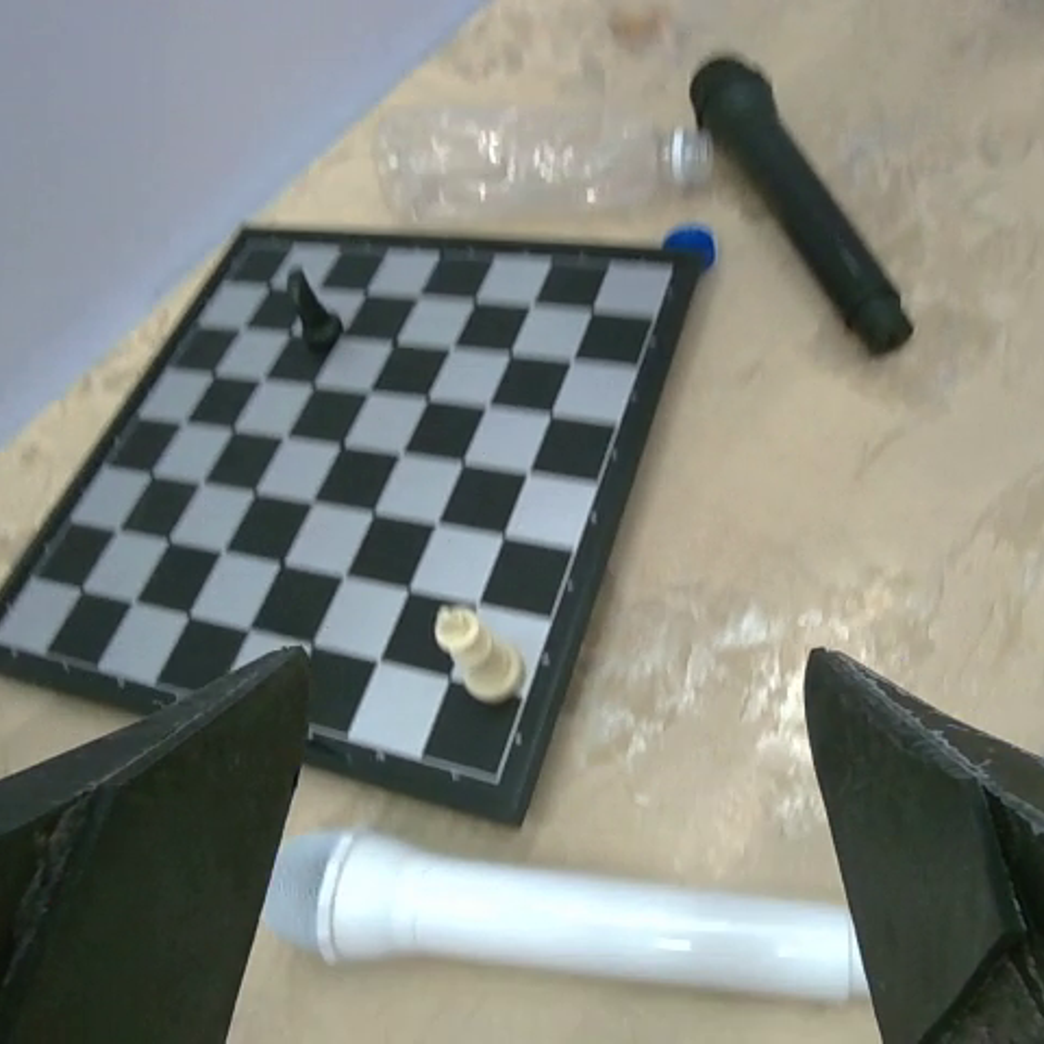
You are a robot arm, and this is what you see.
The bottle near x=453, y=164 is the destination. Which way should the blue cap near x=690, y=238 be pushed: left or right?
left

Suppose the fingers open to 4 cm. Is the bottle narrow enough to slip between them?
no

